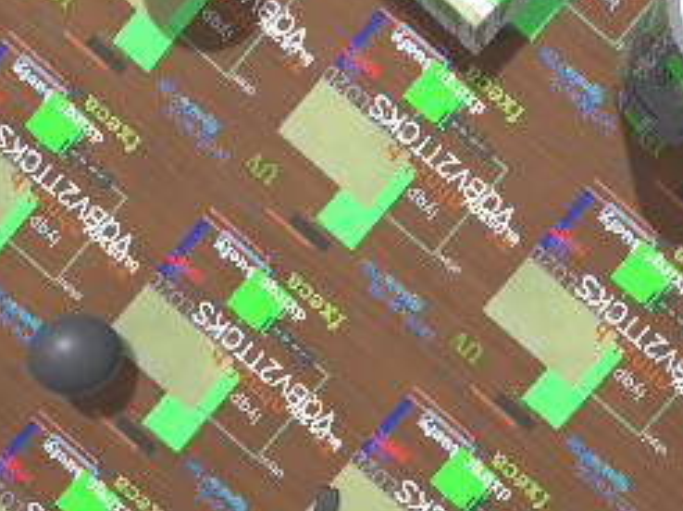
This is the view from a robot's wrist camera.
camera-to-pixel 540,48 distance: 35.7 cm
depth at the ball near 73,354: 36.6 cm
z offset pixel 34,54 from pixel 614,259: 8.5 cm
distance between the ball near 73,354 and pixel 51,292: 6.9 cm
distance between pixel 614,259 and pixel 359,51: 19.6 cm
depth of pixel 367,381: 37.3 cm
